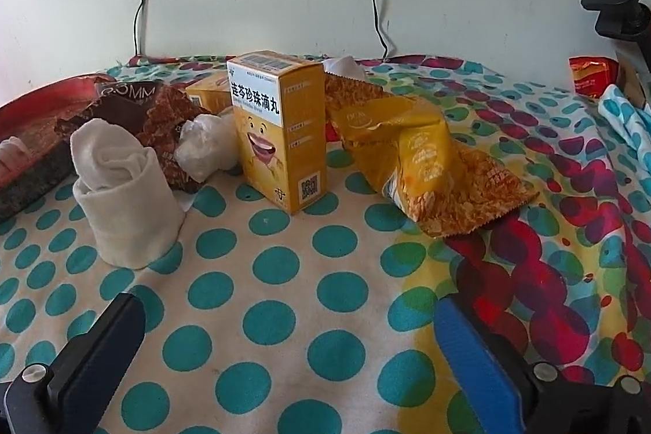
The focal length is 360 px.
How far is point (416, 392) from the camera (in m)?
0.115
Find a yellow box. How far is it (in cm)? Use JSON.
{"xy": [285, 132], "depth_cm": 18.1}
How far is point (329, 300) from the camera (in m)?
0.163
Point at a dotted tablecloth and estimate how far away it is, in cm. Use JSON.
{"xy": [268, 382], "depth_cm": 13.3}
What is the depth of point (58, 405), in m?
0.055
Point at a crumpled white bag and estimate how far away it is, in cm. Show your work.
Pixel: (204, 144)
Edge pixels: (199, 115), (211, 175)
Size in the image = sqrt((211 - 199)**2 + (175 - 115)**2) = 61 px
Physical size ~ 4.0 cm
Distance from the camera = focal length * physical size / size in the image = 360 * 4.0 / 61 = 23.6 cm
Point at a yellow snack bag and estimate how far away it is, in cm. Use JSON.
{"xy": [424, 156], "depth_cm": 16.6}
